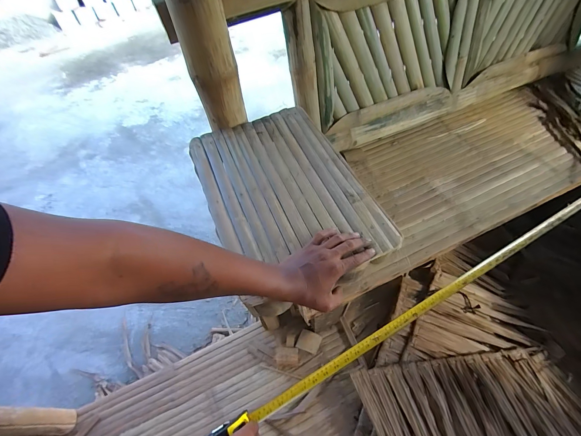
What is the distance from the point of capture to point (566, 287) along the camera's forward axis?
3.593 feet

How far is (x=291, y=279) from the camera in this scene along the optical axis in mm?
423

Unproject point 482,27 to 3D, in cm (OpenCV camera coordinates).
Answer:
(60.6, -60.3, 90.4)

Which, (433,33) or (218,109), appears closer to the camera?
(218,109)

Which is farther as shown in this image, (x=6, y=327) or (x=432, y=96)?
(x=6, y=327)

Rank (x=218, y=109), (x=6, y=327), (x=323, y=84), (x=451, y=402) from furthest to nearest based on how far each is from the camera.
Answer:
(x=6, y=327) > (x=451, y=402) > (x=323, y=84) > (x=218, y=109)

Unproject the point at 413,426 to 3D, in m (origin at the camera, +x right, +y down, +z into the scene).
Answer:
(0.375, 0.632, 0.867)

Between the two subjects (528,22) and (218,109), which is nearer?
(218,109)

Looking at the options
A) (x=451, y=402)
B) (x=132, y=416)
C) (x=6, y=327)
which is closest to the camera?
(x=451, y=402)

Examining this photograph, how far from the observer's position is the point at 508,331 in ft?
3.330

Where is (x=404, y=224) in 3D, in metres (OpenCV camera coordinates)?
(0.330, 0.019, 0.825)

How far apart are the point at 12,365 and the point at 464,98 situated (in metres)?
2.323

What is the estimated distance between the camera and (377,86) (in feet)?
2.993

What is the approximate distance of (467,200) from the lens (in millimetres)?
858

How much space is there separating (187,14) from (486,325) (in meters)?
1.270

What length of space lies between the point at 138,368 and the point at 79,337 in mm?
383

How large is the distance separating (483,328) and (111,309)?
1711 mm

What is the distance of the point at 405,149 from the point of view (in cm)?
99.8

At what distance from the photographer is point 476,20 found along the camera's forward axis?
88.2 centimetres

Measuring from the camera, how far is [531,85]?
112.1cm

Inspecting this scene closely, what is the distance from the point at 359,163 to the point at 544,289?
87.9cm

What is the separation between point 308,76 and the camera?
30.86 inches

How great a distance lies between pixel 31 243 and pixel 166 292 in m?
0.118
